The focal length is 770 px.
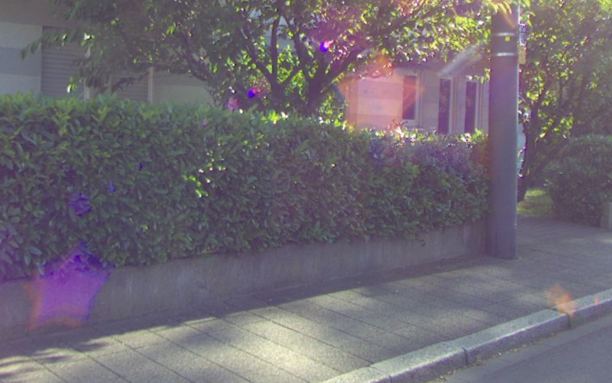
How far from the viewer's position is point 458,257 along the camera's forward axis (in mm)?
8334

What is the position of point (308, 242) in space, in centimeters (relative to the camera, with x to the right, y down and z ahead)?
(0, 40, 657)

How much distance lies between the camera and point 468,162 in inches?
325

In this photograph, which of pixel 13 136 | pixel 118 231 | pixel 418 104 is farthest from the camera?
pixel 418 104

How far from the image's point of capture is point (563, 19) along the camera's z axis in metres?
13.3

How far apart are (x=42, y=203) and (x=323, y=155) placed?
8.65ft

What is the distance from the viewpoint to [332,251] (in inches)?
270

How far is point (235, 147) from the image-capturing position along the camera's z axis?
564cm

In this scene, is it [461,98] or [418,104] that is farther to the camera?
[461,98]

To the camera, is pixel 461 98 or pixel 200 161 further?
pixel 461 98

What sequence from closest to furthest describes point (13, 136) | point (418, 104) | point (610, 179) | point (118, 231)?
point (13, 136), point (118, 231), point (610, 179), point (418, 104)

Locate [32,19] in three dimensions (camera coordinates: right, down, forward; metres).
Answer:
(-3.34, -2.03, 8.98)

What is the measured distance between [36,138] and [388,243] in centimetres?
392

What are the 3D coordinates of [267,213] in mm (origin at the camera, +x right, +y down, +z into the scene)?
(-306, 162, 6025)

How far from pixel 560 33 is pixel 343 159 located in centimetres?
750

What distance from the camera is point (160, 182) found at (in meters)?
5.16

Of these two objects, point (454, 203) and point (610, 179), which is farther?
point (610, 179)

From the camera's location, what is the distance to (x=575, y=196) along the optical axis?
1191 cm

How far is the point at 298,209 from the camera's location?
20.8 feet

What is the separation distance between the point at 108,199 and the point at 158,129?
0.57 m

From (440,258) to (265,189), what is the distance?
2.73 meters

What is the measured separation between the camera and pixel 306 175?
641 centimetres

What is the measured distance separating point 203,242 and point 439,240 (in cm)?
322
